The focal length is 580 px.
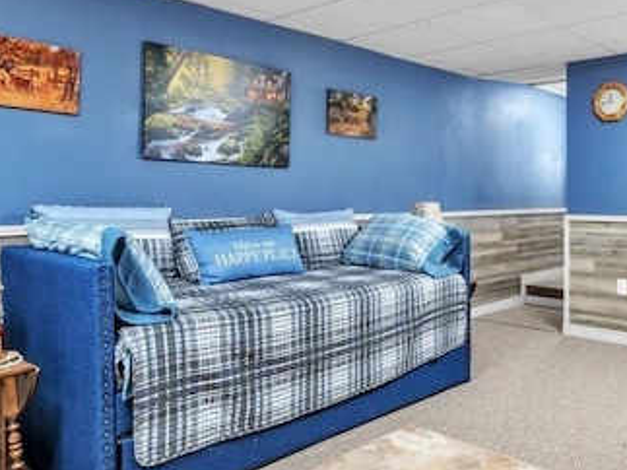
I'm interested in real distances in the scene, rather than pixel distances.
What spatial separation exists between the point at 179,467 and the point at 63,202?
1.58m

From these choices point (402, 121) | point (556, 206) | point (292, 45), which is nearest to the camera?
point (292, 45)

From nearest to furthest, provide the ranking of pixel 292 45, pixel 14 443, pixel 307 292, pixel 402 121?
pixel 14 443, pixel 307 292, pixel 292 45, pixel 402 121

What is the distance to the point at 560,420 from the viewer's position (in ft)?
9.52

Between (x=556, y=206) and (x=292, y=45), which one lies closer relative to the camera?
(x=292, y=45)

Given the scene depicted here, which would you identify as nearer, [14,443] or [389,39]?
[14,443]

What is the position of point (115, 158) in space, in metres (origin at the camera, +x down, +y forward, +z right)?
(-0.44, 3.47, -1.05)

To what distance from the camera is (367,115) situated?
4606mm

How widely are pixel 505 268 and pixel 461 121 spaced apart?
1578 mm

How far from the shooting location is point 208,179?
151 inches

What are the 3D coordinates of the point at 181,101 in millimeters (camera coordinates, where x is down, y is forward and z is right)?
(-805, 3641, -753)

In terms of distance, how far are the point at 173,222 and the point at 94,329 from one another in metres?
1.40

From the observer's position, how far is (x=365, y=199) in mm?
4656

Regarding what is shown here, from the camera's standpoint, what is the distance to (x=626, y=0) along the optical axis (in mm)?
3015

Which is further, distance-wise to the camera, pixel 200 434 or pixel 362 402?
pixel 362 402

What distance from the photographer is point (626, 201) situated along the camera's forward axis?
4.31 m

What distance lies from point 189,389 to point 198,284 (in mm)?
932

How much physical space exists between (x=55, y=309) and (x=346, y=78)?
276 centimetres

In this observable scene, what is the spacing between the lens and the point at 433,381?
3.37 m

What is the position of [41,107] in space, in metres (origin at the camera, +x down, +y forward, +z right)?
(-0.65, 3.21, -1.32)

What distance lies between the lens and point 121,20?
11.2ft

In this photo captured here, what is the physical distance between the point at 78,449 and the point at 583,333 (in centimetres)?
378

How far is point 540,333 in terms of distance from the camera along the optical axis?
4713mm
